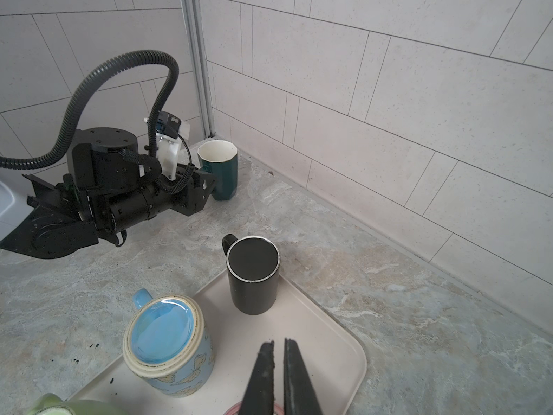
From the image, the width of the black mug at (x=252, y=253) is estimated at 7 centimeters.
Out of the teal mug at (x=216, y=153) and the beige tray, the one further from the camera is the teal mug.
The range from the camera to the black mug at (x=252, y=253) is 36 centimeters.
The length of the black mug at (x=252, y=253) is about 12 centimeters.
